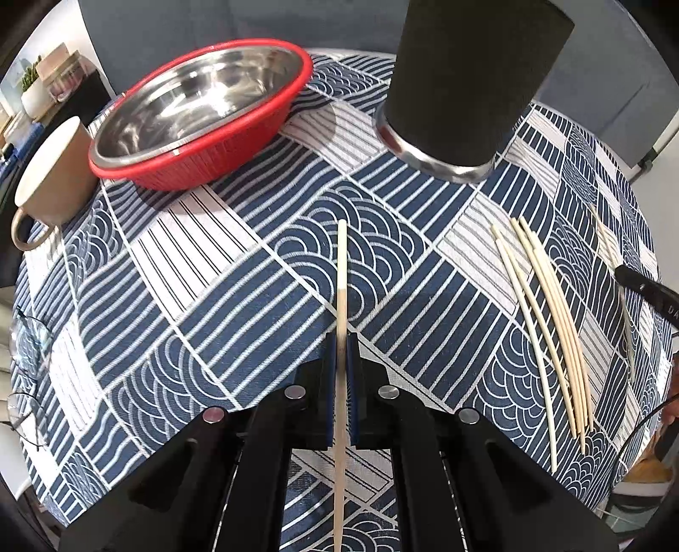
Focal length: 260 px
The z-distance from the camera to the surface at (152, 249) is 14.5 centimetres.
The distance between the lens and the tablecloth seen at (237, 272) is 14.5 centimetres.
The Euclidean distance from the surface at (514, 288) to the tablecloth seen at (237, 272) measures 18.3 centimetres.
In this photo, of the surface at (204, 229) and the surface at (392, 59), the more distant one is the surface at (392, 59).
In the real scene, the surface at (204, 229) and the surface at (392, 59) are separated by 31.6 centimetres, point to point.
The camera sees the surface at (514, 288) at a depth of 15.3 centimetres.
